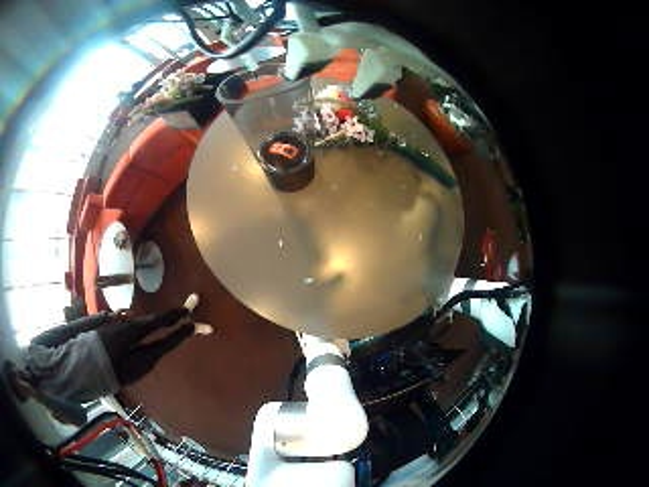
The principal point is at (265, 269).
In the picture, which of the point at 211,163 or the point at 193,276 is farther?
the point at 193,276

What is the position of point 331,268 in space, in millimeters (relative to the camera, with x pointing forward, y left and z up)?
(325, -153, 3)

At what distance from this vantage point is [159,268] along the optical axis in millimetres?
1438

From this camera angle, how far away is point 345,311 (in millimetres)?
320

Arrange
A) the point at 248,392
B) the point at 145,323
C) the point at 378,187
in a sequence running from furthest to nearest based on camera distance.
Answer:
the point at 248,392 > the point at 145,323 > the point at 378,187

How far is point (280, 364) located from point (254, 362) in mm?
238

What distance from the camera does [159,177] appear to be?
41.09 inches

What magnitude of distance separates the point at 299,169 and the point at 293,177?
0.080 ft

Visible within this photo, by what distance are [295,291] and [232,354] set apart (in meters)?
1.247

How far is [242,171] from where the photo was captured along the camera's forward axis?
36.5 centimetres

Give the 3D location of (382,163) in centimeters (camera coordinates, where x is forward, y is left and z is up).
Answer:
(26.9, -30.4, 27.4)

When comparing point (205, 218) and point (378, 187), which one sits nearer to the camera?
point (378, 187)

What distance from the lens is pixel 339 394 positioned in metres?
0.184

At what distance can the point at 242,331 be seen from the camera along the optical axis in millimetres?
1249

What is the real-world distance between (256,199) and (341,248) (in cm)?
23.6

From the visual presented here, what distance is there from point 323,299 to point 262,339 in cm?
102.9

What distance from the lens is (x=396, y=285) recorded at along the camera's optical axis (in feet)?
0.933

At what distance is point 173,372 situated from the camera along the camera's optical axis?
153.9 cm

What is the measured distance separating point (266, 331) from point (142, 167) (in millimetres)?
1704

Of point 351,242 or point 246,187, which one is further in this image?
point 246,187

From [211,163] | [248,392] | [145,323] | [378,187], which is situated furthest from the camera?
[248,392]

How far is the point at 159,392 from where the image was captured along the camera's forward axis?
1717 mm

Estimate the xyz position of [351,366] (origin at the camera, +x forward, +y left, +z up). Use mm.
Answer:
(391, -283, -309)
